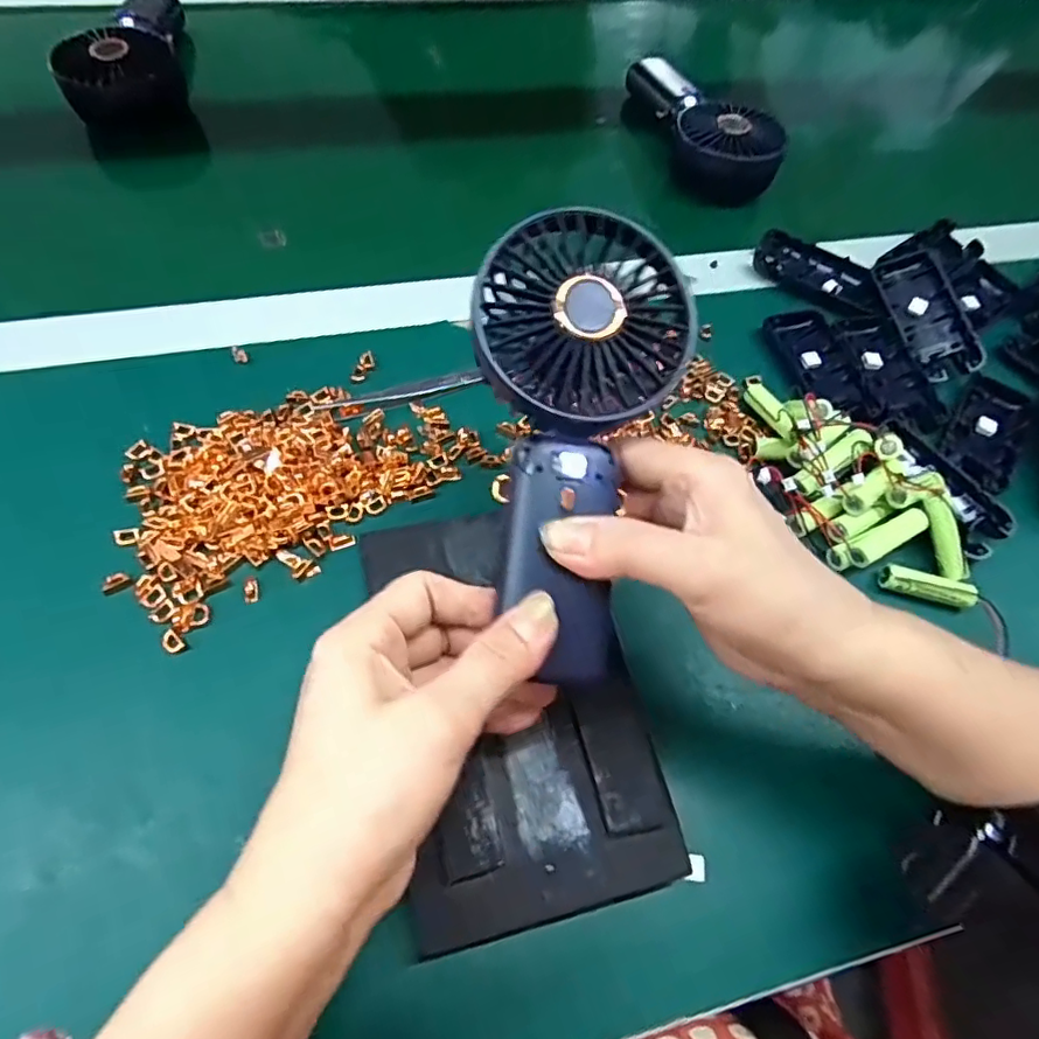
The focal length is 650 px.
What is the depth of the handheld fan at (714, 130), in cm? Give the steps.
Opposite edges: (625, 79), (782, 163)
Actual span ~ 14.8 cm
Span in pixels = sqrt((782 - 625)**2 + (163 - 79)**2) = 178 px
Depth = focal length * actual span / span in pixels = 650 * 14.8 / 178 = 54.0 cm
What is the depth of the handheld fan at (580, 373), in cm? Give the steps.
Opposite edges: (552, 209), (598, 679)
Actual span ~ 19.1 cm
Span in pixels = sqrt((598 - 552)**2 + (679 - 209)**2) = 472 px
Depth = focal length * actual span / span in pixels = 650 * 19.1 / 472 = 26.3 cm
